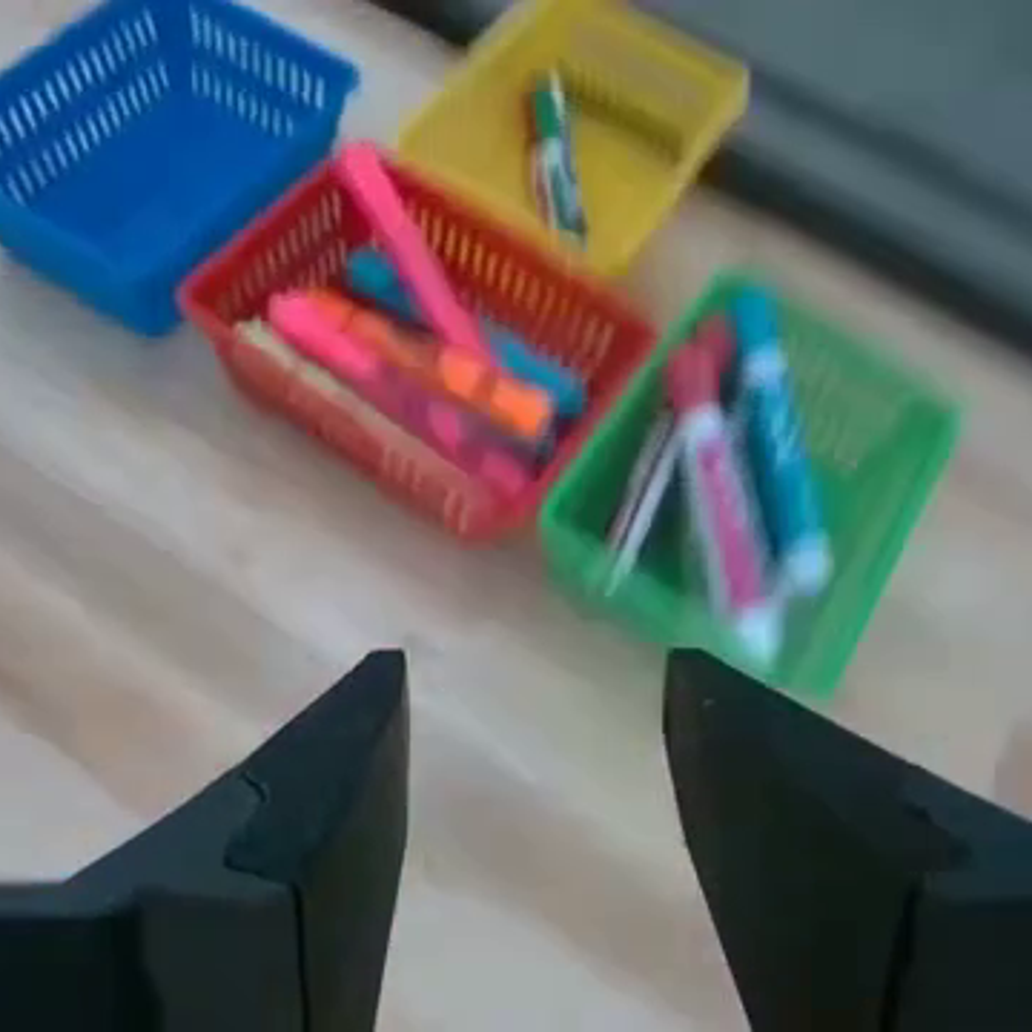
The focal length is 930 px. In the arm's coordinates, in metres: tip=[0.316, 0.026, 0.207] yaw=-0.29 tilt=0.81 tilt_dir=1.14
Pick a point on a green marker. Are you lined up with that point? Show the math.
Green marker: pixel (554, 176)
Spot straight below the gripper: (380, 857)
Error right in the picture ≈ 0.072 m
Error up in the picture ≈ 0.307 m
Picture right, in the arm's axes = (cos(yaw), sin(yaw)) = (cos(-0.29), sin(-0.29)) = (0.958, -0.286)
Picture up, in the arm's axes = (-sin(yaw), cos(yaw)) = (0.286, 0.958)
Move = error right * picture right + error up * picture up = 0.072 * (0.958, -0.286) + 0.307 * (0.286, 0.958) = (0.157, 0.274) m
Target = tip + move = (0.316, 0.026) + (0.157, 0.274) = (0.473, 0.300) m
Distance to move = sqrt(0.157^2 + 0.274^2) = 0.316 m
Lined up (within 0.02 m)? 0.316 >= 0.02, so no
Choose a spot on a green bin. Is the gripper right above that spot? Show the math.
Green bin: pixel (881, 425)
Spot straight below the gripper: (380, 857)
Error right in the picture ≈ 0.201 m
Error up in the picture ≈ 0.170 m
Picture right, in the arm's axes = (cos(yaw), sin(yaw)) = (cos(-0.29), sin(-0.29)) = (0.958, -0.286)
Picture up, in the arm's axes = (-sin(yaw), cos(yaw)) = (0.286, 0.958)
Move = error right * picture right + error up * picture up = 0.201 * (0.958, -0.286) + 0.170 * (0.286, 0.958) = (0.241, 0.105) m
Target = tip + move = (0.316, 0.026) + (0.241, 0.105) = (0.557, 0.131) m
Distance to move = sqrt(0.241^2 + 0.105^2) = 0.263 m
Lined up (within 0.02 m)? 0.263 >= 0.02, so no
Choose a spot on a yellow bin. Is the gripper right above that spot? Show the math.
Yellow bin: pixel (657, 90)
Spot straight below the gripper: (380, 857)
Error right in the picture ≈ 0.124 m
Error up in the picture ≈ 0.360 m
Picture right, in the arm's axes = (cos(yaw), sin(yaw)) = (cos(-0.29), sin(-0.29)) = (0.958, -0.286)
Picture up, in the arm's axes = (-sin(yaw), cos(yaw)) = (0.286, 0.958)
Move = error right * picture right + error up * picture up = 0.124 * (0.958, -0.286) + 0.360 * (0.286, 0.958) = (0.222, 0.309) m
Target = tip + move = (0.316, 0.026) + (0.222, 0.309) = (0.538, 0.335) m
Distance to move = sqrt(0.222^2 + 0.309^2) = 0.380 m
Lined up (within 0.02 m)? 0.380 >= 0.02, so no
